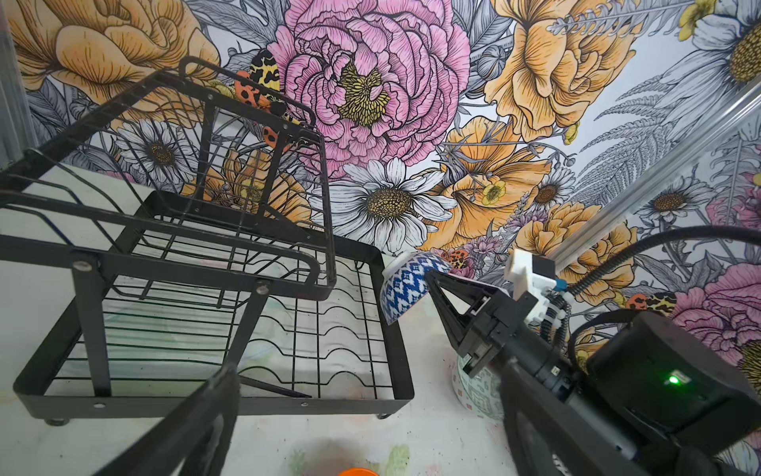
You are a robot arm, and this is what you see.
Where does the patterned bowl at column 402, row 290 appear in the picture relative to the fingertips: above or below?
Above.
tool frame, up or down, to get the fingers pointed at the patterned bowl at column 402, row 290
Down.
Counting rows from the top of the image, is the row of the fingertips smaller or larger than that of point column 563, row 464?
Smaller.
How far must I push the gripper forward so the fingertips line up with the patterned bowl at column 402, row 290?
20.5 centimetres.
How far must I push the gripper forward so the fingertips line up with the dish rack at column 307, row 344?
23.3 centimetres.
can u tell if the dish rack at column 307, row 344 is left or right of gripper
Left.
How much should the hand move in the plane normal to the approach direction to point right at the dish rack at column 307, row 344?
Left 10.0 centimetres, down 24.7 centimetres.
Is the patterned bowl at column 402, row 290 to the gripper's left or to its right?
Right.
